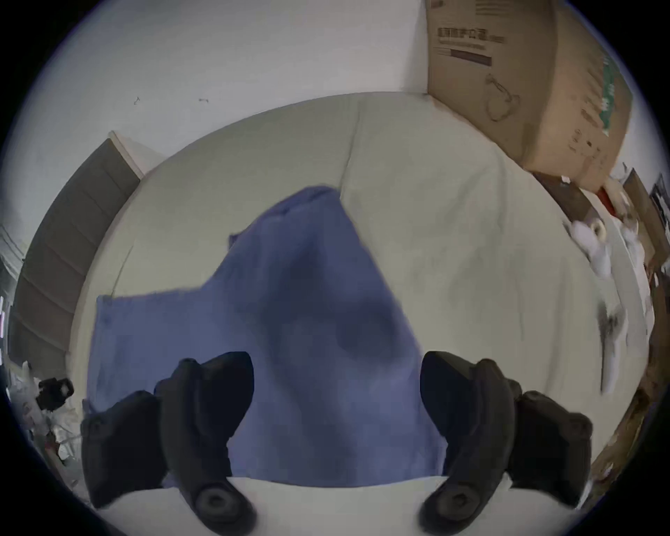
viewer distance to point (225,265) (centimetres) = 22.5
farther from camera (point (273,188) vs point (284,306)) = point (273,188)
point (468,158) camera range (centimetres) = 27.5
